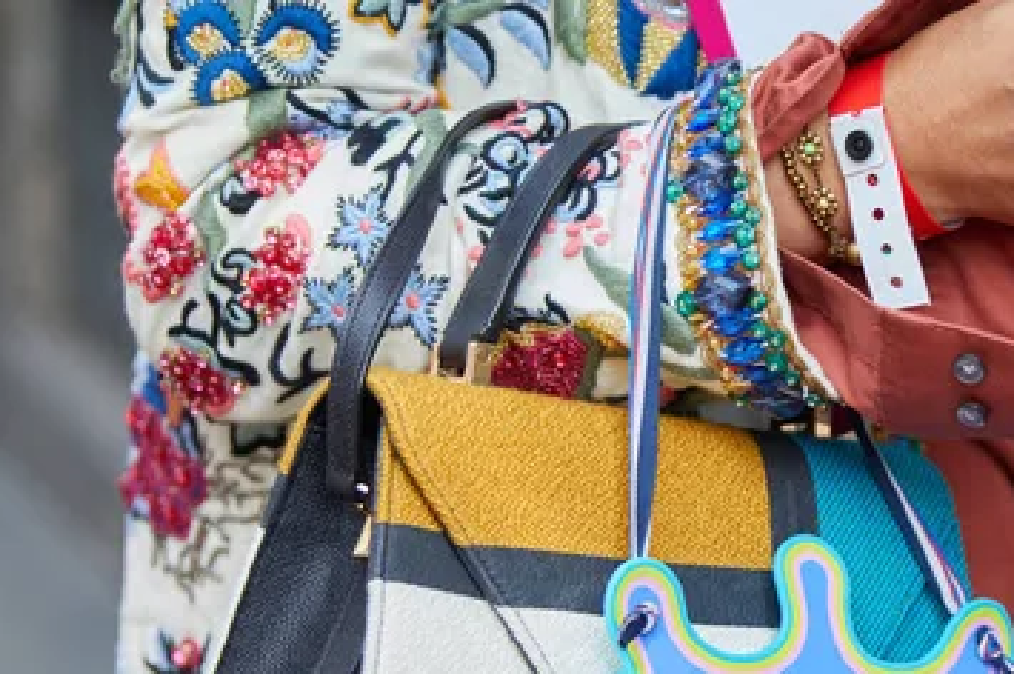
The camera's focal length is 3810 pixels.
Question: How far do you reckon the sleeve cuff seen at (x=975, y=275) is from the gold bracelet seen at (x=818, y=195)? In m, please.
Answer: 0.070 m

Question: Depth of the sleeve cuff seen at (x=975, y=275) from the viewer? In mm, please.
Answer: 1462 mm

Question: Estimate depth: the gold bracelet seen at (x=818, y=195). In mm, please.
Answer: 1446 mm

